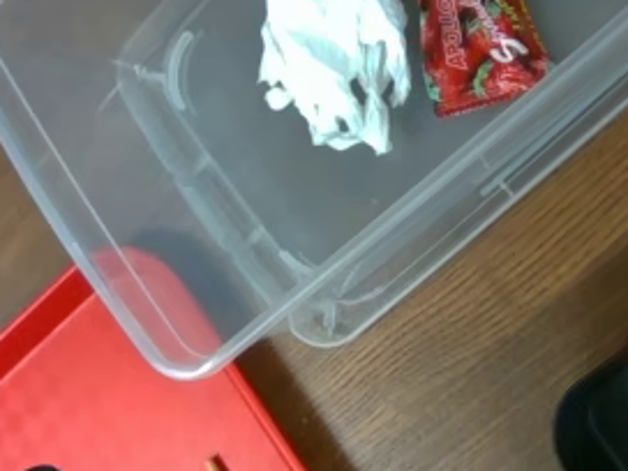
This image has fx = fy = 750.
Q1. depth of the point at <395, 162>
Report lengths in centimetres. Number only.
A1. 33.6

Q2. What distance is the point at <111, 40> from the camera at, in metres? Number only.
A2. 0.377

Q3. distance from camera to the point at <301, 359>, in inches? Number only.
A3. 14.2

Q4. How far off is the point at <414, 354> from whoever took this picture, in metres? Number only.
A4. 0.337

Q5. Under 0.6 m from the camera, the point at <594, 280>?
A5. Yes.

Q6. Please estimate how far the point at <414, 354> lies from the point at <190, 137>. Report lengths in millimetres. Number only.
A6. 154

